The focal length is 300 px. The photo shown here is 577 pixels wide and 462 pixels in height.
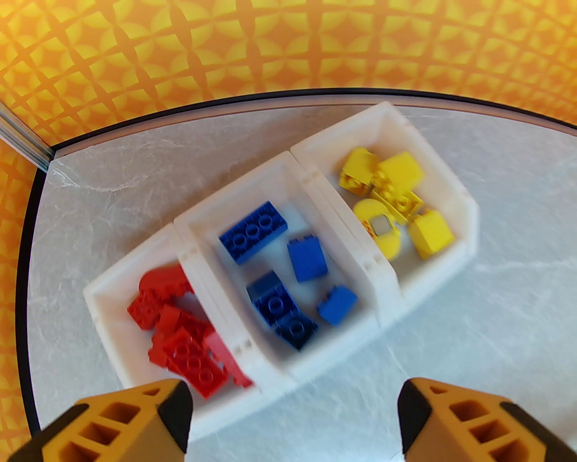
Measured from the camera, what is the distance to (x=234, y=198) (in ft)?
0.87

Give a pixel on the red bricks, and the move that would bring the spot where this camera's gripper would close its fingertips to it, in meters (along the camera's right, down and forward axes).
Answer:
(189,351), offset (-0.085, 0.055, 0.163)

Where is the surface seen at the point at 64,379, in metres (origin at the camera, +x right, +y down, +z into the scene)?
(-0.311, 0.192, 0.292)

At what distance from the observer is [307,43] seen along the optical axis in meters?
0.31

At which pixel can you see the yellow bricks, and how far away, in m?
(397, 193), 0.290 m

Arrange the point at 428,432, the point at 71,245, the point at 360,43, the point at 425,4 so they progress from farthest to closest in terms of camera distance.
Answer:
the point at 71,245, the point at 360,43, the point at 425,4, the point at 428,432

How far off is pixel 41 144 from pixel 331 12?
0.52 meters

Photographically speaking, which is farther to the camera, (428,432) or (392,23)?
(392,23)

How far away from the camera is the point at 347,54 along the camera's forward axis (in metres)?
0.33

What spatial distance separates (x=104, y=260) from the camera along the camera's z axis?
333 mm

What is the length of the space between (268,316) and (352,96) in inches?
12.10

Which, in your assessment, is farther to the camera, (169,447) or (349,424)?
(349,424)

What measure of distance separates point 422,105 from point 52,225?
0.58 metres

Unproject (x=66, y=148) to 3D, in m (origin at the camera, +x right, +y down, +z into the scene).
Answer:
(-0.395, -0.166, 0.403)

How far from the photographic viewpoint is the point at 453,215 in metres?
0.27

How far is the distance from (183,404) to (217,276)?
16.5cm

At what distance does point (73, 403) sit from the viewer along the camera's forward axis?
0.28 m

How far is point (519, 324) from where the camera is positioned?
274mm

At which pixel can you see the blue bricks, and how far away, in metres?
[255, 233], 0.309 metres

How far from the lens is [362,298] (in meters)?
0.27

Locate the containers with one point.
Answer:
(323, 357)
